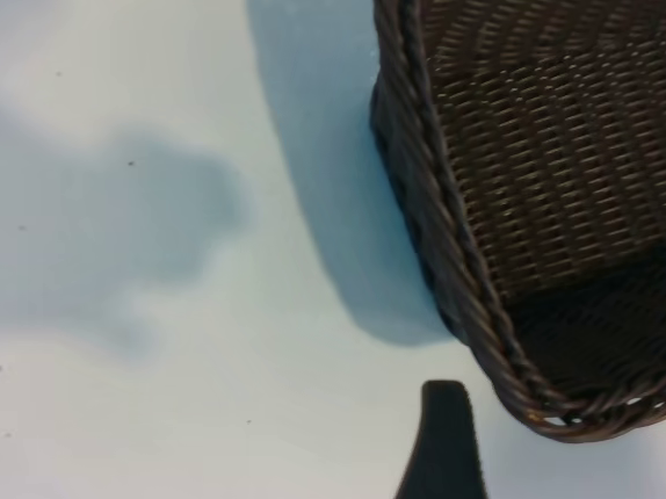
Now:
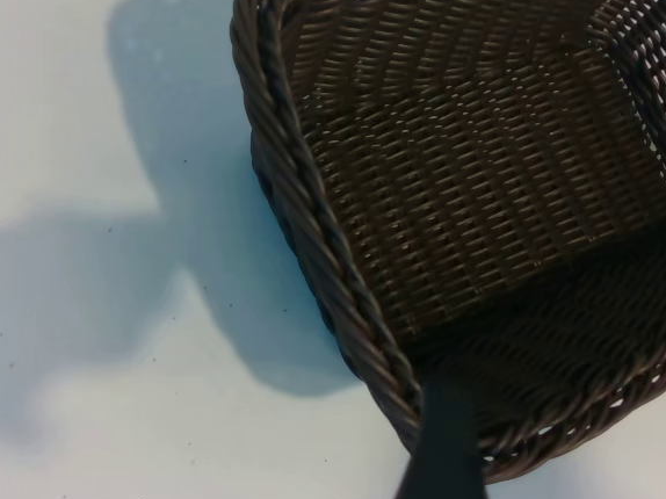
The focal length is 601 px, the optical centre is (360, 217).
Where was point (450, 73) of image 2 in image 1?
[571, 43]
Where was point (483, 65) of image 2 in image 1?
[605, 37]
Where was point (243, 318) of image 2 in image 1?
[349, 266]
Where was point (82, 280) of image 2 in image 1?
[211, 216]
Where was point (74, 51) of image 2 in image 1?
[213, 1]
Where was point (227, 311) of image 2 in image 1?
[336, 258]
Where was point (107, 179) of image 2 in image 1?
[236, 125]
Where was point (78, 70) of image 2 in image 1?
[216, 19]
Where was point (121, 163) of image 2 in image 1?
[249, 111]
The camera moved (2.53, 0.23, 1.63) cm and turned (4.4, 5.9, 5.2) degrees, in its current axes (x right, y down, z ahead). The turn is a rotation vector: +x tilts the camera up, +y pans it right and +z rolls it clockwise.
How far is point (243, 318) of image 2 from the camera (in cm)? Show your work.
Match in image 1: (349, 266)
Lens distortion: small
Corrected for the turn = (349, 266) rotated by (-4.4, -5.9, -5.2) degrees = (293, 317)
Disparity in x = 293 - 243 = 50 px
Pixels from centre = 293 - 360 = -67 px
Depth = (focal length * move right - pixels from centre * move ahead) / disparity = (601 * 2.53 - (-67) * 1.63) / 50 = (1520.53 - (-109.21)) / 50 = 1629.74 / 50 = 32.6 cm
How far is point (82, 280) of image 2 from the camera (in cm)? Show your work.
Match in image 1: (211, 216)
Lens distortion: small
Corrected for the turn = (211, 216) rotated by (-4.4, -5.9, -5.2) degrees = (145, 280)
Disparity in x = 145 - 82 = 63 px
Pixels from centre = 145 - 360 = -215 px
Depth = (focal length * move right - pixels from centre * move ahead) / disparity = (601 * 2.53 - (-215) * 1.63) / 63 = (1520.53 - (-350.45)) / 63 = 1870.98 / 63 = 29.7 cm
